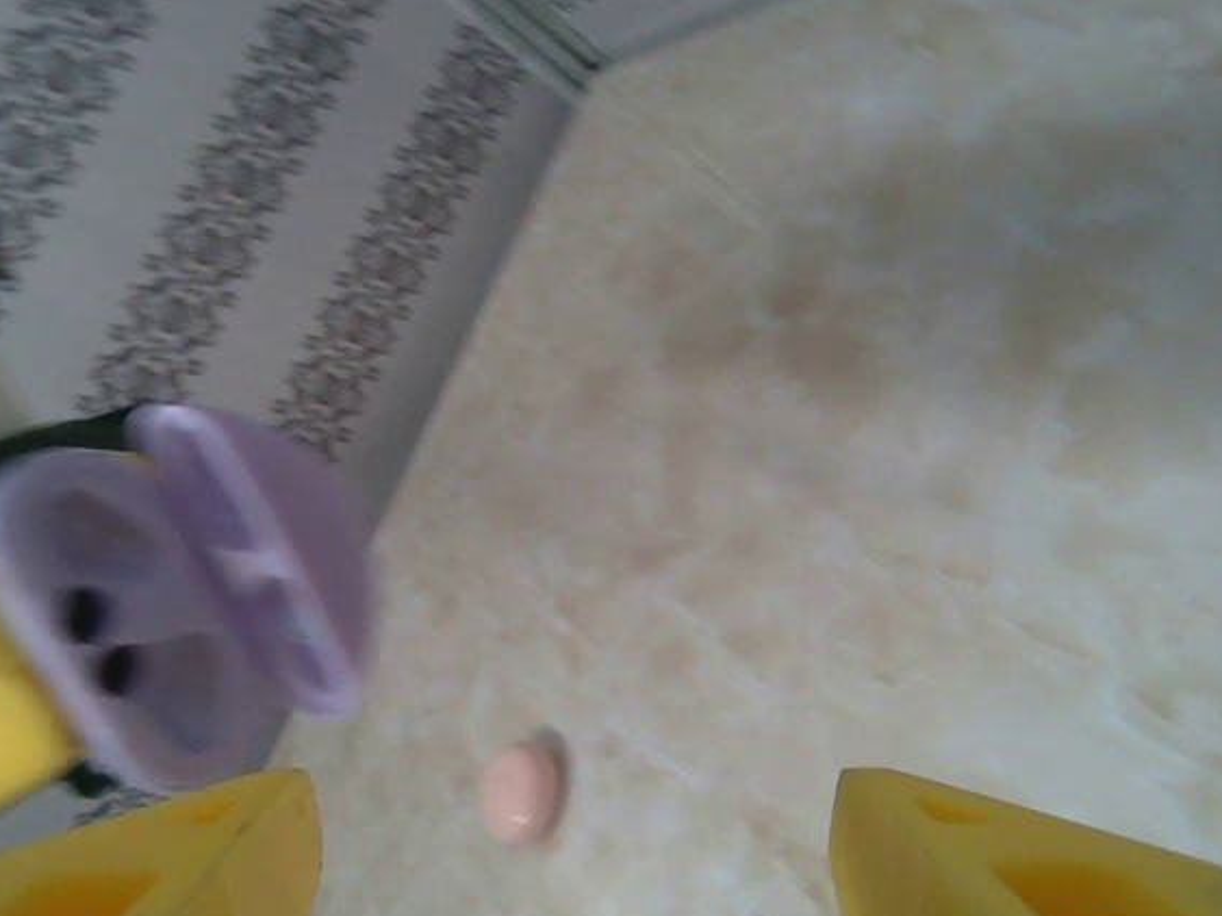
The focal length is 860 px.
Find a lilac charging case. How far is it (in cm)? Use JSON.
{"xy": [176, 582], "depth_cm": 12.1}
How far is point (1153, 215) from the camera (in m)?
0.293
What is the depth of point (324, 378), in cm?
73.4
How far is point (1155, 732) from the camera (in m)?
0.236
